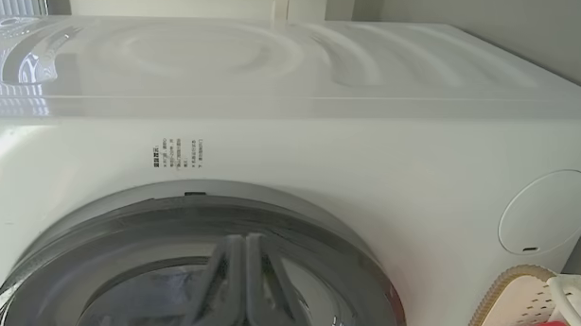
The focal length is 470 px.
Can you tell how far pixel x=505, y=77 is from the camera, in inches? -> Roughly 20.2 inches.
please estimate depth for pixel x=111, y=296
(Unit: inches) -> Roughly 17.9 inches.
Find the distance between pixel x=78, y=242 and the camera. (Unit: inches) -> Roughly 14.6 inches.
From the camera, how far is pixel x=473, y=231, in inches? -> Roughly 19.2 inches.
